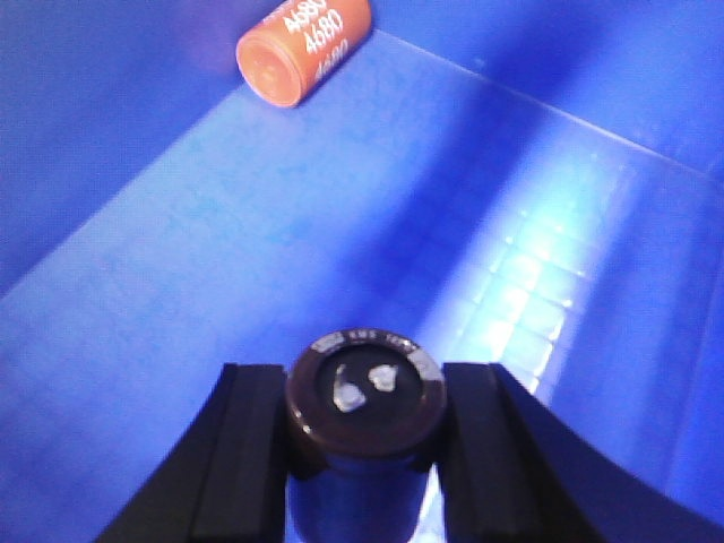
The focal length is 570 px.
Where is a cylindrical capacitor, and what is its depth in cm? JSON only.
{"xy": [365, 390], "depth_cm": 9.7}
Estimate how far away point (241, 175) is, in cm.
31.8
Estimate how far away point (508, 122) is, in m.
0.342
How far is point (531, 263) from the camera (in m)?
0.336
